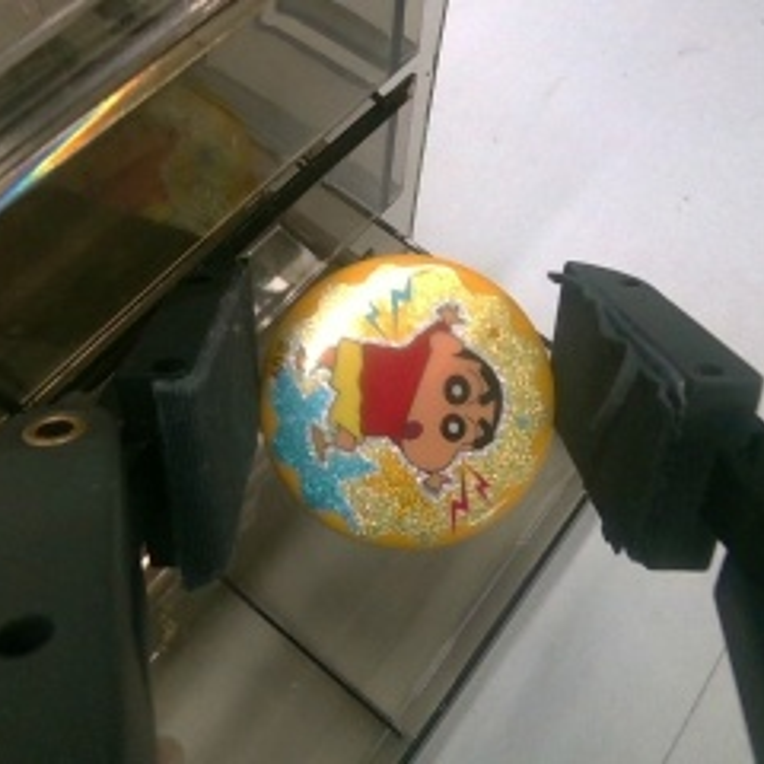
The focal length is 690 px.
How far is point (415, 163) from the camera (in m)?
0.131
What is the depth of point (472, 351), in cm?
9.3
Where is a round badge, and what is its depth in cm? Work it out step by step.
Position in the image: (409, 370)
Opposite edges: (262, 401), (552, 401)
Size in the image = 552 - 262 = 290 px
Physical size ≈ 4.0 cm
Depth = focal length × physical size / size in the image = 690 × 4.0 / 290 = 9.5 cm
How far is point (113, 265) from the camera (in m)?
0.081
